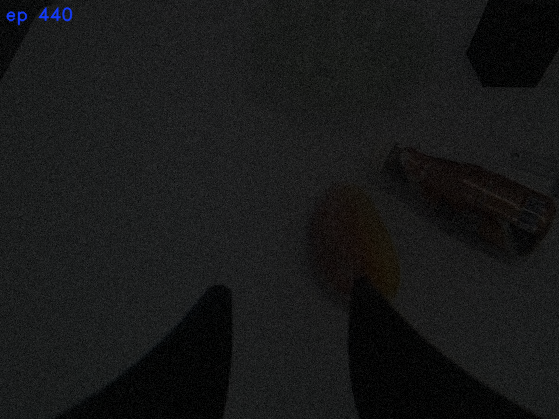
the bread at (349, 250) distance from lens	346 millimeters
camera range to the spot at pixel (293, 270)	399 millimeters
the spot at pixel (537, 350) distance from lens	367 millimeters
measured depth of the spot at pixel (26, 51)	566 millimeters
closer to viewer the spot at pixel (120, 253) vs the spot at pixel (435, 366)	the spot at pixel (435, 366)
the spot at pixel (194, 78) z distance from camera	551 millimeters
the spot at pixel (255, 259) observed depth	405 millimeters
